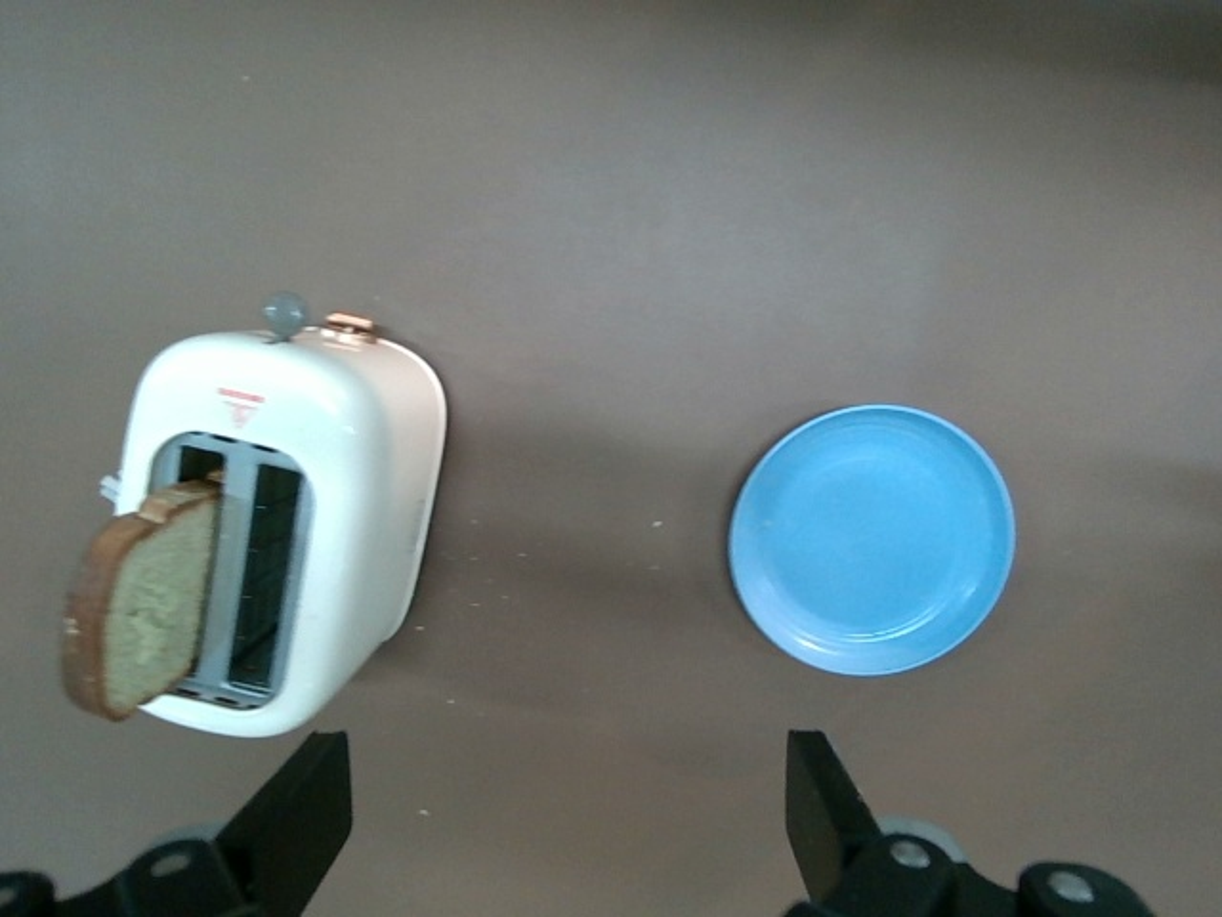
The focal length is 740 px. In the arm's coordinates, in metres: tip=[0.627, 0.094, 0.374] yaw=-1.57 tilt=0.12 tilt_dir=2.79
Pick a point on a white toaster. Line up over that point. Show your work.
White toaster: pixel (365, 480)
Spot straight below the gripper: (624, 446)
Error right in the picture ≈ -0.133 m
Error up in the picture ≈ 0.010 m (as if seen from straight overhead; perspective puts the point's pixel below the landing spot)
Picture right, in the arm's axes = (cos(yaw), sin(yaw)) = (cos(-1.57), sin(-1.57)) = (0.001, -1.000)
Picture up, in the arm's axes = (-sin(yaw), cos(yaw)) = (1.000, 0.001)
Move = error right × picture right + error up × picture up = -0.133 × (0.001, -1.000) + 0.010 × (1.000, 0.001) = (0.010, 0.133) m
Target = tip + move = (0.627, 0.094) + (0.010, 0.133) = (0.637, 0.227) m
Length of the move = √(0.010² + 0.133²) = 0.133 m
Lined up to begin with (within 0.02 m)? 0.133 ≥ 0.02, so no
